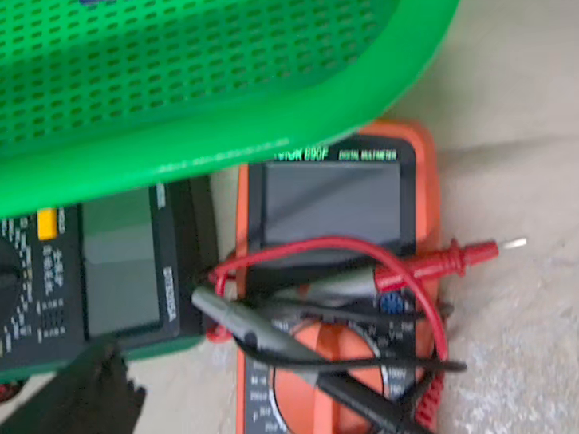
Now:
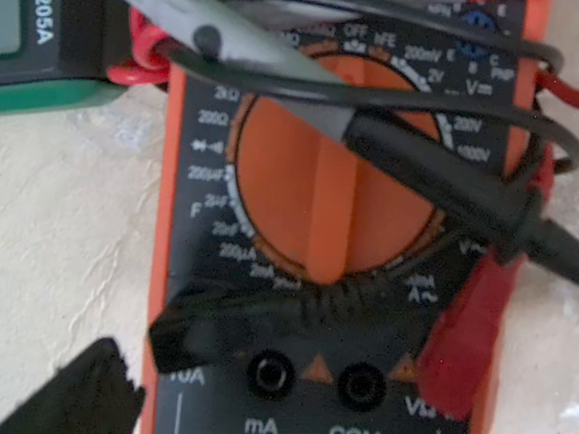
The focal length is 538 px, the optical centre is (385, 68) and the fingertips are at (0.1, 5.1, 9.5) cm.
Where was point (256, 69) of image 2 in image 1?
[273, 355]
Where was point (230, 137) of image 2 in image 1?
[269, 377]
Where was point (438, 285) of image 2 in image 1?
out of view
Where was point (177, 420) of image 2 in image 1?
out of view
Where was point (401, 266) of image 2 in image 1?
out of view
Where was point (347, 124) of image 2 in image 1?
[315, 381]
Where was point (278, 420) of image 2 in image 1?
out of view
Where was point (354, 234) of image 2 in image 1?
[336, 429]
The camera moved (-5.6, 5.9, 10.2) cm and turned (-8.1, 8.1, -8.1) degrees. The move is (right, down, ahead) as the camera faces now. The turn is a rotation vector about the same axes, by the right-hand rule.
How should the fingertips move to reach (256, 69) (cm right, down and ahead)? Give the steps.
In image 1: (273, 355)
Lens distortion: small, but non-square pixels can throw off triangulation
Depth by eye ≈ 9.4 cm
Right of the camera = (x - centre x) · depth / focal length = (256 - 385) · 9.4 / 538 = -2.3 cm
Down from the camera = (y - centre y) · depth / focal length = (69 - 68) · 9.4 / 538 = 0.0 cm
Offset = (right, down, depth) - fingertips = (-2.3, 0.0, 9.4) - (0.1, 5.1, 9.5) = (-2.4, -5.1, -0.1) cm
Is that point where the fingertips would close? no
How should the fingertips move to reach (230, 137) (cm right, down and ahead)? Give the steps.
In image 1: (269, 377)
Lens distortion: small, but non-square pixels can throw off triangulation
Depth by eye ≈ 11.4 cm
Right of the camera = (x - centre x) · depth / focal length = (230 - 385) · 11.4 / 538 = -3.3 cm
Down from the camera = (y - centre y) · depth / focal length = (137 - 68) · 11.4 / 538 = 1.5 cm
Offset = (right, down, depth) - fingertips = (-3.3, 1.5, 11.4) - (0.1, 5.1, 9.5) = (-3.4, -3.6, 1.9) cm
Is that point where the fingertips would close? no
